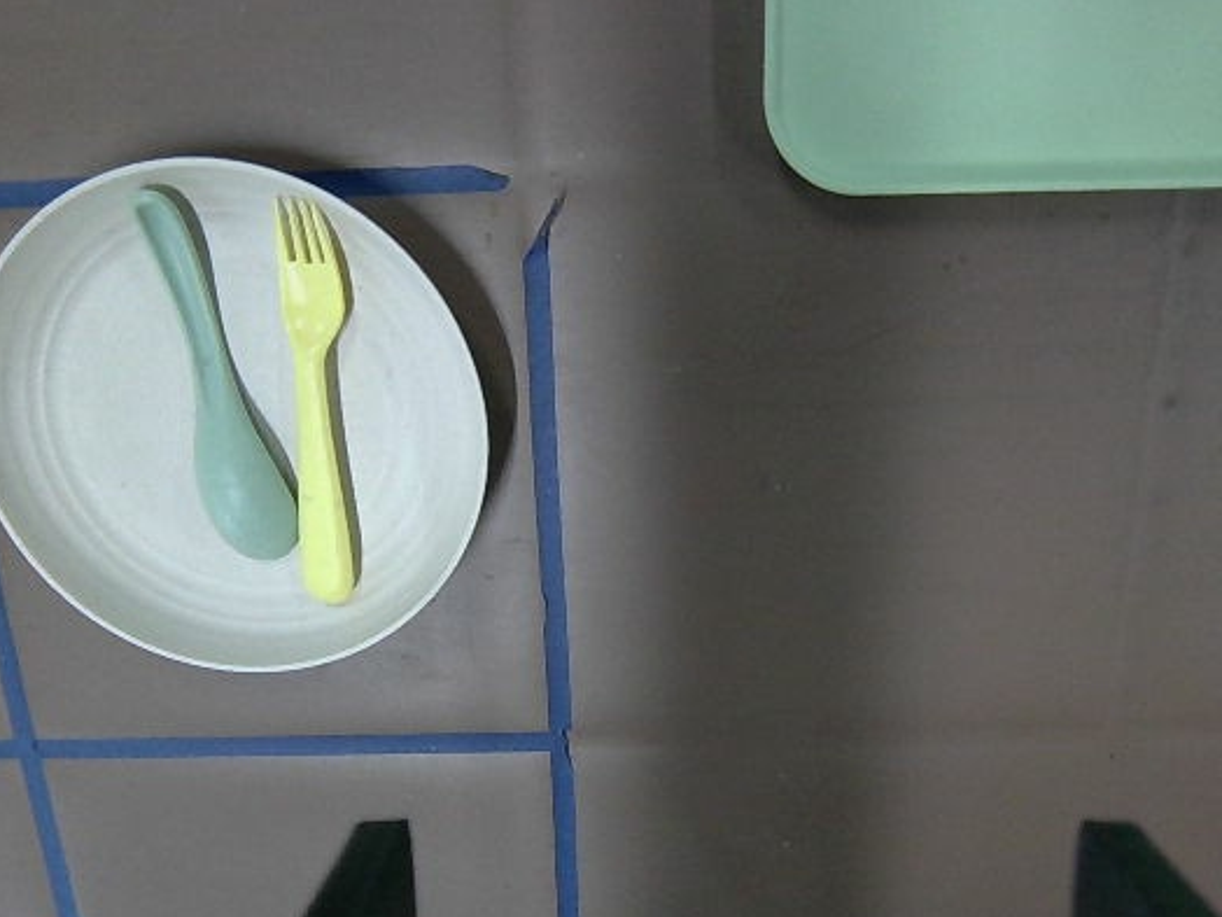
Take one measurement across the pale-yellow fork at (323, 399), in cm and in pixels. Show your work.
Physical size ≈ 15.6 cm
Opposite edges: (308, 199), (339, 602)
Size in pixels = √((339 − 308)² + (602 − 199)²) = 404 px
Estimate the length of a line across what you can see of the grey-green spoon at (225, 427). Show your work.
Physical size ≈ 15.0 cm
Opposite edges: (145, 187), (270, 561)
Size in pixels = √((270 − 145)² + (561 − 187)²) = 394 px
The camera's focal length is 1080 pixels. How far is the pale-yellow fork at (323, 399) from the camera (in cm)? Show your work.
Depth = focal length × physical size ÷ size in pixels = 1080 × 15.6 ÷ 404 = 41.7 cm
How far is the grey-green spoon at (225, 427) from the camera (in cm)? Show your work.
Depth = focal length × physical size ÷ size in pixels = 1080 × 15.0 ÷ 394 = 41.1 cm
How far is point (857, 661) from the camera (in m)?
0.454
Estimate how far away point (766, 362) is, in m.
0.416
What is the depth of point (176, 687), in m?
0.467
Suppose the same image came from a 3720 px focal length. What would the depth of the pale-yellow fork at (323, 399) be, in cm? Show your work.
Depth = focal length × physical size ÷ size in pixels = 3720 × 15.6 ÷ 404 = 143.6 cm
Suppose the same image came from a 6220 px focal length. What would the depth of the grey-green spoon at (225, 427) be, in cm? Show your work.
Depth = focal length × physical size ÷ size in pixels = 6220 × 15.0 ÷ 394 = 236.8 cm
